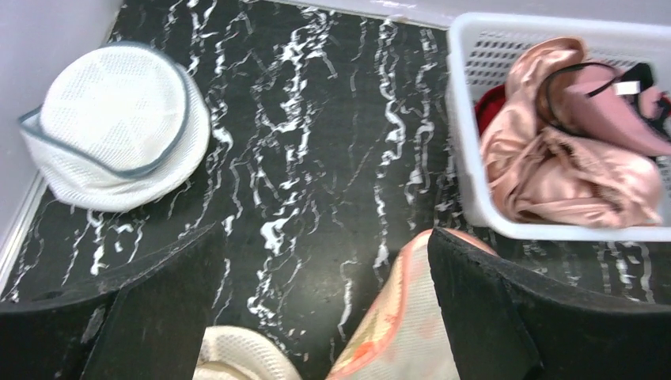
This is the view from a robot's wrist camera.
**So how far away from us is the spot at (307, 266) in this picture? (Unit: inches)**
14.8in.

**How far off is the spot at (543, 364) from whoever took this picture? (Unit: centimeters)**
6.8cm.

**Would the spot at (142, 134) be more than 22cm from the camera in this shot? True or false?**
True.

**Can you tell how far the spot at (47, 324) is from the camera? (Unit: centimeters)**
5.7cm.

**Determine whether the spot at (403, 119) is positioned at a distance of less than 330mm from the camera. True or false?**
False.

